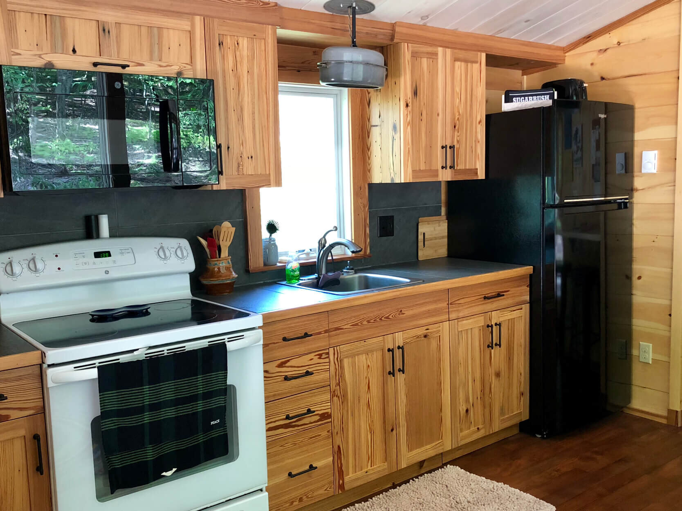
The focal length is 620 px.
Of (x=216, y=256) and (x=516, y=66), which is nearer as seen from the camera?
(x=216, y=256)

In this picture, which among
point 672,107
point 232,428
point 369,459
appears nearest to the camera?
point 232,428

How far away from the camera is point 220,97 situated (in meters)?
2.42

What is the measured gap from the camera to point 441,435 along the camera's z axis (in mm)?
2891

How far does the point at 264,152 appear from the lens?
2566 mm

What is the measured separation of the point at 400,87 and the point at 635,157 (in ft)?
4.66

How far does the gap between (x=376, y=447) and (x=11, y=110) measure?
186cm

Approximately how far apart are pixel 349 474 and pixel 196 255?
113cm

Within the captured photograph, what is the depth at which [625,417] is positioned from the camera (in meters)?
3.49

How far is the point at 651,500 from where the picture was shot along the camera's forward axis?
102 inches

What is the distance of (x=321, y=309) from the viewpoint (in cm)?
241

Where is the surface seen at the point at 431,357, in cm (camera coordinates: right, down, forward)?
(41, 46, 283)

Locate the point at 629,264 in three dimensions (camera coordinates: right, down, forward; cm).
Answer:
(160, 5, 345)

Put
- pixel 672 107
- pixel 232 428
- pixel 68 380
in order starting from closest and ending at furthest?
1. pixel 68 380
2. pixel 232 428
3. pixel 672 107

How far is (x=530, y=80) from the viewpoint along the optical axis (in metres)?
3.88

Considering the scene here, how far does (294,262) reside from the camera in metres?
2.90

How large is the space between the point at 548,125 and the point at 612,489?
168 cm

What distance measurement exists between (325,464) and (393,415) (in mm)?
385

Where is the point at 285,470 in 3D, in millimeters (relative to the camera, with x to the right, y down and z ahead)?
(-212, 817, 2365)

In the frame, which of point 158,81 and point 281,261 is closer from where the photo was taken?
point 158,81

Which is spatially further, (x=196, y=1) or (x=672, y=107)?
(x=672, y=107)

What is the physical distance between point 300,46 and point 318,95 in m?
0.27

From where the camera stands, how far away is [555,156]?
120 inches
